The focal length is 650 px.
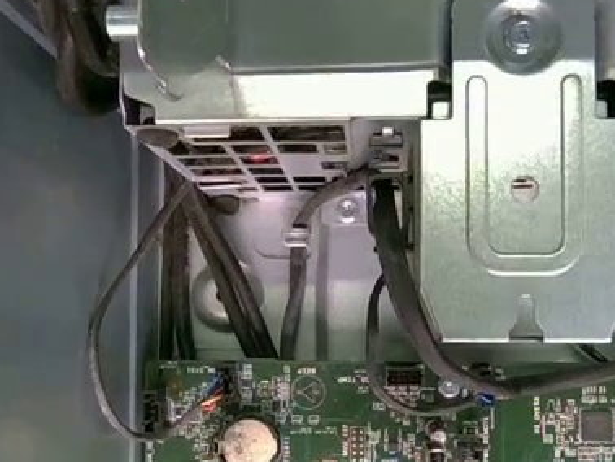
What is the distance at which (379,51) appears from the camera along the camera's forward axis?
6.18 inches

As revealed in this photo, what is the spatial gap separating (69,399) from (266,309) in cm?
8.7

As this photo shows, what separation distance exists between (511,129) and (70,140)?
0.121 meters

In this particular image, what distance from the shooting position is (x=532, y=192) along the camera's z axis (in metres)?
0.149

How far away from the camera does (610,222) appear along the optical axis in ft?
0.478

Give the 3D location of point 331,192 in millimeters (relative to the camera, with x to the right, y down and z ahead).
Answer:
(8, -13, 225)

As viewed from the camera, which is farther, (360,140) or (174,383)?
(174,383)

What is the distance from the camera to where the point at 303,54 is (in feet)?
0.521

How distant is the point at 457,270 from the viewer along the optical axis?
14.8 centimetres

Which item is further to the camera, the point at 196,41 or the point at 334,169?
the point at 334,169

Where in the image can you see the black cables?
(174, 287)

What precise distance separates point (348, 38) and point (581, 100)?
2.21 inches

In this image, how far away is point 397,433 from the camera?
222 mm

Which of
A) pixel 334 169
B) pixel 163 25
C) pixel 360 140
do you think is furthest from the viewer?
pixel 334 169

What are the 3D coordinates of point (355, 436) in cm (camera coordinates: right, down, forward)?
(1.7, 7.4, 22.3)

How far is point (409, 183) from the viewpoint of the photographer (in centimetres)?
17.0

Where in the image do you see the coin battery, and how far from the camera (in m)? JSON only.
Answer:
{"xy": [246, 443], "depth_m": 0.221}

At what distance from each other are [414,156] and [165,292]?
12.7cm

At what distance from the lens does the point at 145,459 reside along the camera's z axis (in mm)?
230
